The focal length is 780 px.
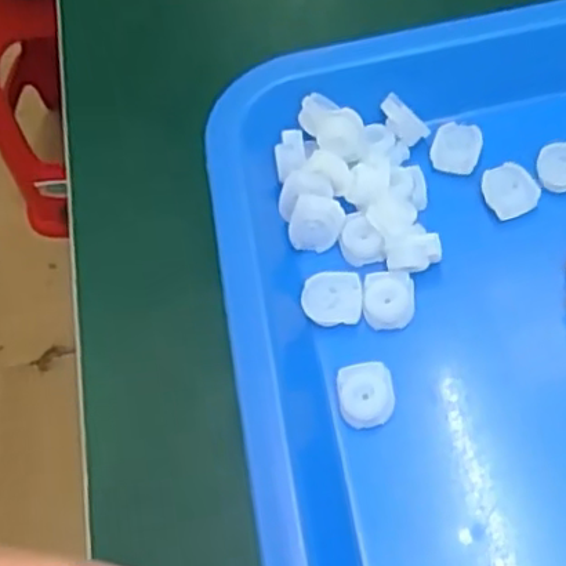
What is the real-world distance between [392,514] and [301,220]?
100 mm

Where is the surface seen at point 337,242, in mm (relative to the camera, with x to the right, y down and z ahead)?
(19, -14, 263)

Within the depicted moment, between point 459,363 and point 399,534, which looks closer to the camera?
point 399,534

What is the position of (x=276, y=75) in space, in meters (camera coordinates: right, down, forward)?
(-0.001, -0.072, 0.279)

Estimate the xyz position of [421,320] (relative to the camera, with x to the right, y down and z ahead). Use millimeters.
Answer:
(45, 12, 245)

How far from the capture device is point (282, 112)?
0.275 meters

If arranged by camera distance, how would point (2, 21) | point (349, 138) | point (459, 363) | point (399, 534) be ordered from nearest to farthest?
1. point (399, 534)
2. point (459, 363)
3. point (349, 138)
4. point (2, 21)

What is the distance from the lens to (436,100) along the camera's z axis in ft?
0.940

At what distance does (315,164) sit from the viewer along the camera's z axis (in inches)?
10.32

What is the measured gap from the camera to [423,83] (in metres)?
0.283

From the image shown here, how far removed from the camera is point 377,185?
260 millimetres

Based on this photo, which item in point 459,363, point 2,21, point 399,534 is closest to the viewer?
point 399,534

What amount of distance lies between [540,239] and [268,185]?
3.71 inches

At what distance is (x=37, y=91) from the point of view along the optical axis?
1.368m

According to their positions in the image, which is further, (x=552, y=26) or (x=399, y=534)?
(x=552, y=26)

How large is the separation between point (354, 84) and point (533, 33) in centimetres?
6.7

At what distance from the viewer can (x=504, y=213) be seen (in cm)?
25.5

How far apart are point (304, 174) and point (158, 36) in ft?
0.424

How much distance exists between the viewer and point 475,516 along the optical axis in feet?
0.680

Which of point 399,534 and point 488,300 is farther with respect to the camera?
point 488,300

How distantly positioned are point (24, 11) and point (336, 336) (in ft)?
2.756

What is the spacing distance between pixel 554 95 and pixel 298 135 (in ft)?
0.323

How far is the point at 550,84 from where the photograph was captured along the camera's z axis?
28.4 cm
